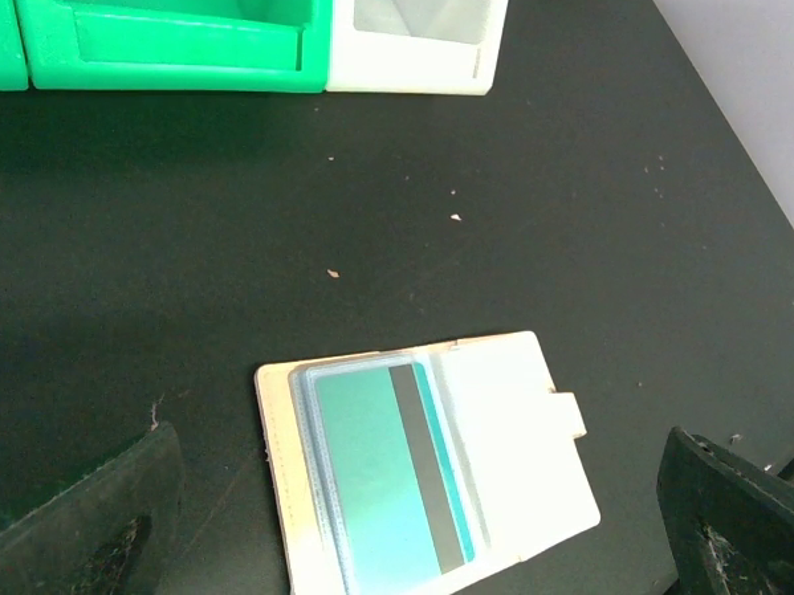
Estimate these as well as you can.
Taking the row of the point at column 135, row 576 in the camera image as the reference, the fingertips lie above it.
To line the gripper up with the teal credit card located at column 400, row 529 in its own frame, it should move 0.9 centimetres to the left and 10.5 centimetres down.
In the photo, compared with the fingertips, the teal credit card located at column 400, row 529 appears lower.
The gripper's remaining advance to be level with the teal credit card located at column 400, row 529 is 6.9 centimetres.
